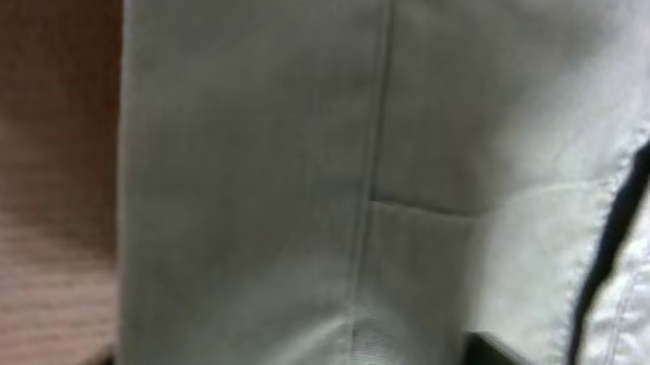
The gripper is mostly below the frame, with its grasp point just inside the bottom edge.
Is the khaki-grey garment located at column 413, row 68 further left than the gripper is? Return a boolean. false
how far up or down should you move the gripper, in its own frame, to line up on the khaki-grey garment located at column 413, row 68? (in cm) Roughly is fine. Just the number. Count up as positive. 5
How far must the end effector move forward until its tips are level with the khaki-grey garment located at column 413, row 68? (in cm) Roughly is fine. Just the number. 1
